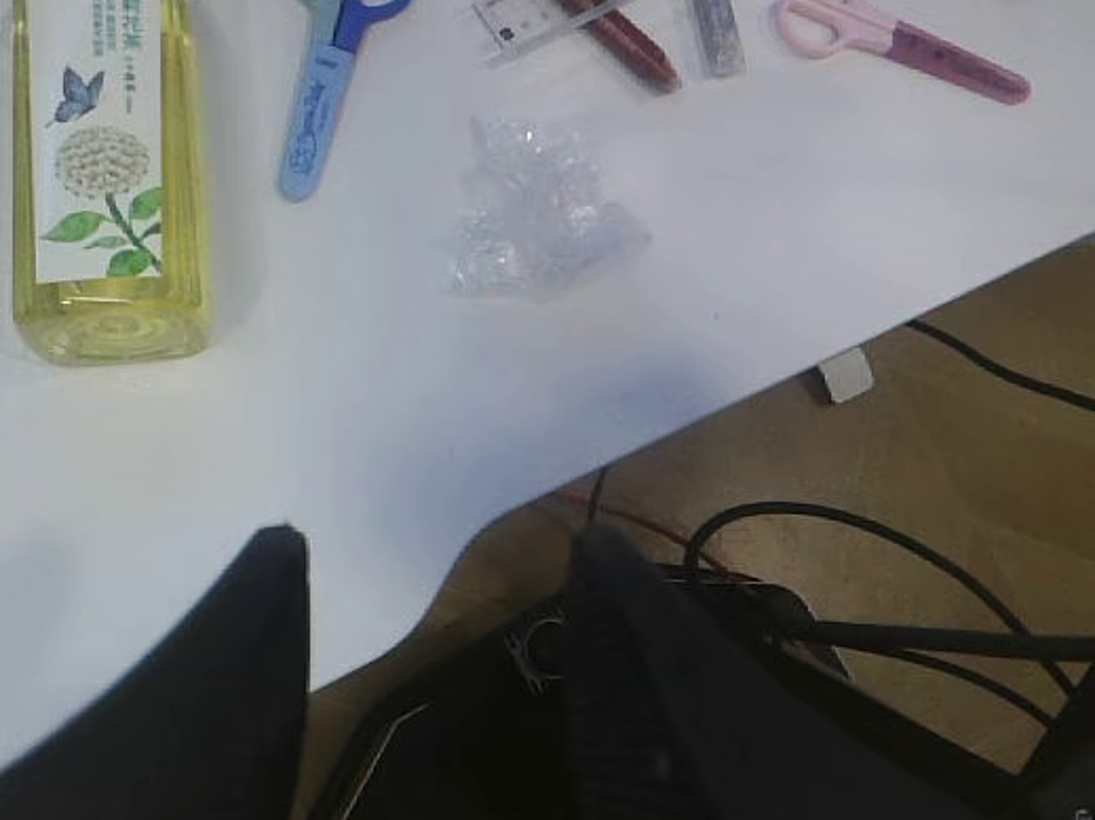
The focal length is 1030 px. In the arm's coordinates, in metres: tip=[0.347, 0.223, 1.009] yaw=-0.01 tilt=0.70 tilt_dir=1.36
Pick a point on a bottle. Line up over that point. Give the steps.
Bottle: pixel (108, 194)
Where the gripper would land: (306, 644)
Gap right in the picture ~ -0.072 m
Gap up in the picture ~ 0.133 m
Picture right, in the arm's axes = (cos(yaw), sin(yaw)) = (cos(-0.01), sin(-0.01)) = (1.000, -0.010)
Picture up, in the arm's axes = (-sin(yaw), cos(yaw)) = (0.010, 1.000)
Move = gap right * picture right + gap up * picture up = -0.072 * (1.000, -0.010) + 0.133 * (0.010, 1.000) = (-0.071, 0.134) m
New position = tip + move = (0.347, 0.223) + (-0.071, 0.134) = (0.276, 0.357) m
Length of the move = sqrt((-0.071)**2 + 0.134**2) = 0.152 m
Lined up to begin with (within 0.02 m)? 0.152 >= 0.02, so no
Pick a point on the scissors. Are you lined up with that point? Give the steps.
Scissors: pixel (857, 22)
Where the gripper would land: (306, 644)
Gap right in the picture ~ 0.237 m
Gap up in the picture ~ 0.273 m
Picture right, in the arm's axes = (cos(yaw), sin(yaw)) = (cos(-0.01), sin(-0.01)) = (1.000, -0.010)
Picture up, in the arm's axes = (-sin(yaw), cos(yaw)) = (0.010, 1.000)
Move = gap right * picture right + gap up * picture up = 0.237 * (1.000, -0.010) + 0.273 * (0.010, 1.000) = (0.240, 0.271) m
New position = tip + move = (0.347, 0.223) + (0.240, 0.271) = (0.587, 0.494) m
Length of the move = sqrt(0.240**2 + 0.271**2) = 0.362 m
Lined up (within 0.02 m)? 0.362 >= 0.02, so no
